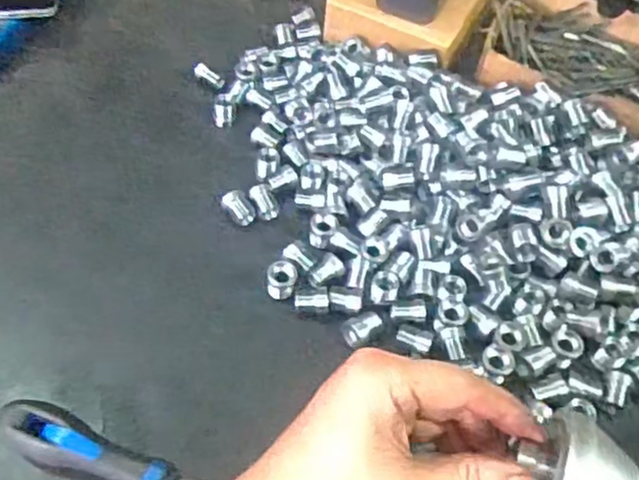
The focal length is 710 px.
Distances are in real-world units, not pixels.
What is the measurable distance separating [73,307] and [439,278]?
260 mm

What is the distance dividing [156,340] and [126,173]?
147 millimetres

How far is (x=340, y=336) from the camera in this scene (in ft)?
1.609

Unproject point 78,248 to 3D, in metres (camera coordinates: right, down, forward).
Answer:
(-0.178, 0.006, 0.516)

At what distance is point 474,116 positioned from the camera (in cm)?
54.6

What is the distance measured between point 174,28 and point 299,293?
328mm

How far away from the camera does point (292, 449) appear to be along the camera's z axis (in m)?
0.283

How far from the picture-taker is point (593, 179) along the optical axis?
0.538 metres

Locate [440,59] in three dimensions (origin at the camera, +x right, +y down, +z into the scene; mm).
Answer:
(104, -156, 617)

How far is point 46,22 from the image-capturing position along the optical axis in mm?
629

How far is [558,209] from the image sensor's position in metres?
0.517

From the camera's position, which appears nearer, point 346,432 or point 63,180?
point 346,432

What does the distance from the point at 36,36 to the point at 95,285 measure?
26.3cm

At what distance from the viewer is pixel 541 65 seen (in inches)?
25.00

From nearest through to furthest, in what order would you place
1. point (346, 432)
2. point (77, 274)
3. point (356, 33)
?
point (346, 432) < point (77, 274) < point (356, 33)

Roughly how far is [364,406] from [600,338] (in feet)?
0.907

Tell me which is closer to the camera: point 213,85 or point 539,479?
point 539,479

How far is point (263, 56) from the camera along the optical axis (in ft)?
2.088

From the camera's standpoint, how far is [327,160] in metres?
0.570

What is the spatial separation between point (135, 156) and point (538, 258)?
1.061 feet

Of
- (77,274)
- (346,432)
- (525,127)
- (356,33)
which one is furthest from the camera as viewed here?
(356,33)

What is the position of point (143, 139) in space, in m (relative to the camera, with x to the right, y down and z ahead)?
(-0.149, -0.084, 0.588)

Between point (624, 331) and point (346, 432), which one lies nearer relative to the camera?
point (346, 432)
